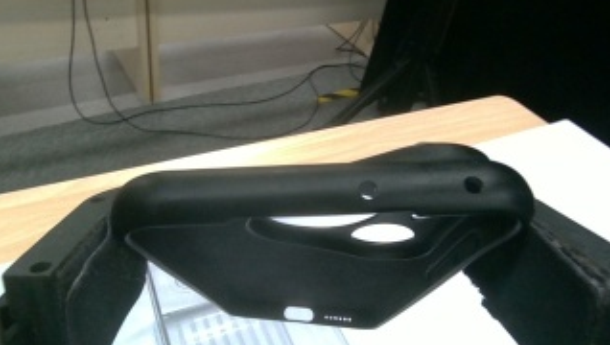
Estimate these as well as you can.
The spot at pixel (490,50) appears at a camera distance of one hundred forty-one centimetres.
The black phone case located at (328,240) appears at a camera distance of nine centimetres.
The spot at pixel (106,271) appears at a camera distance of eight centimetres.
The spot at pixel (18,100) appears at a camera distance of one hundred forty-seven centimetres.
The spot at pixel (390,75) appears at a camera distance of one hundred sixty-four centimetres.
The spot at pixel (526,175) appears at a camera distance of fifty-three centimetres.
